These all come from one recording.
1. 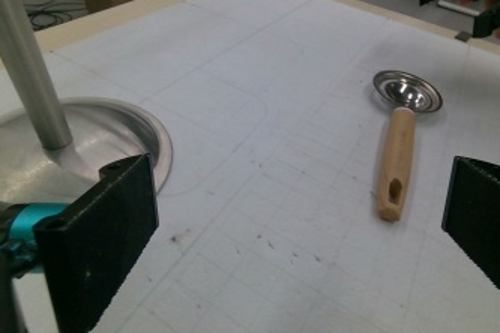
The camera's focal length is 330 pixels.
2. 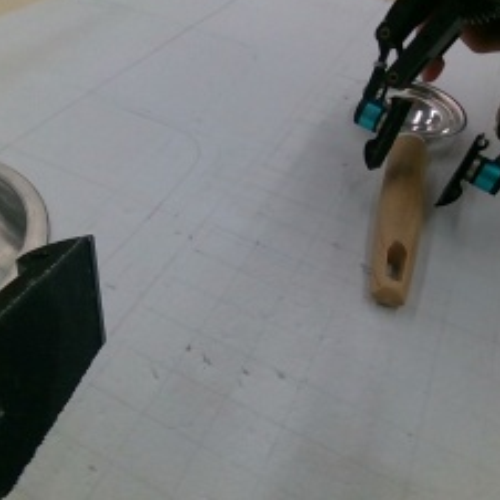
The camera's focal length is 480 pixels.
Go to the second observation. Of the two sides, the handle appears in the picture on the right.
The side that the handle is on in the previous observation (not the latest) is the right.
